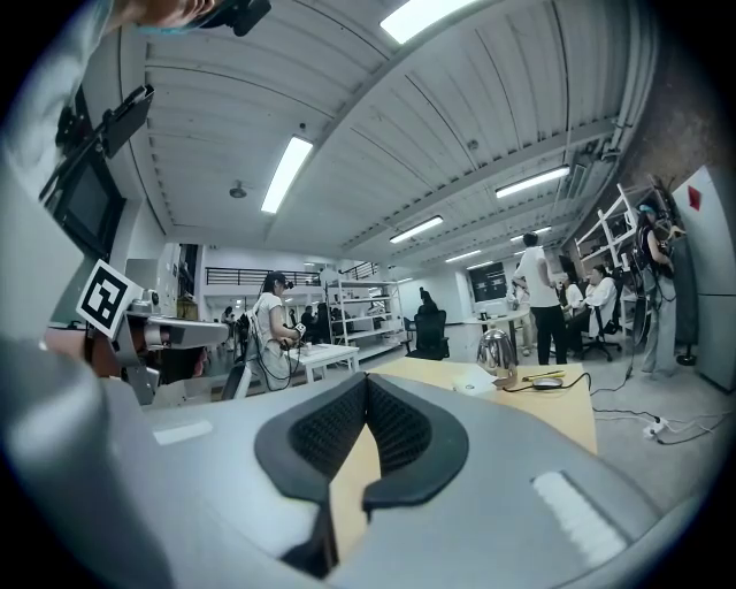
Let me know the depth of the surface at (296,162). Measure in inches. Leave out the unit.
52.2
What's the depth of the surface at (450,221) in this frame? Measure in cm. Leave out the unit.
364.0
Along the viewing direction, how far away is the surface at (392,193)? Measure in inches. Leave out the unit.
100.8
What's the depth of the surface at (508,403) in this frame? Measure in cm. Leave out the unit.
38.7
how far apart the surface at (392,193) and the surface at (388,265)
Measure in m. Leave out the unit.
2.921
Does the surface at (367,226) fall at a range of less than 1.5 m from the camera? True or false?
false
